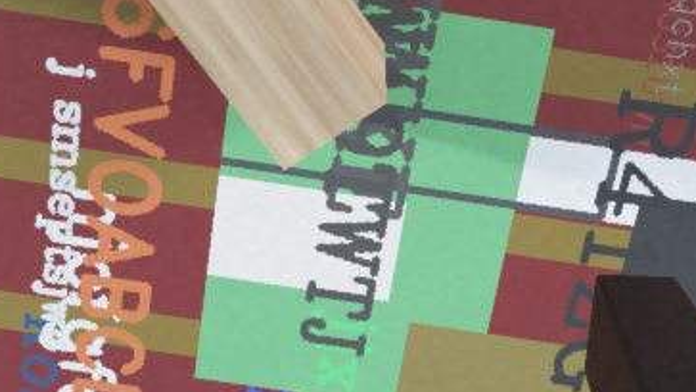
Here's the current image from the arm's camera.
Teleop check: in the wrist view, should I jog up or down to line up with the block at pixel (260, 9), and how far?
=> 0.6 centimeters up.
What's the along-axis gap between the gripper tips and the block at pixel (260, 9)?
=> 10.0 centimeters.
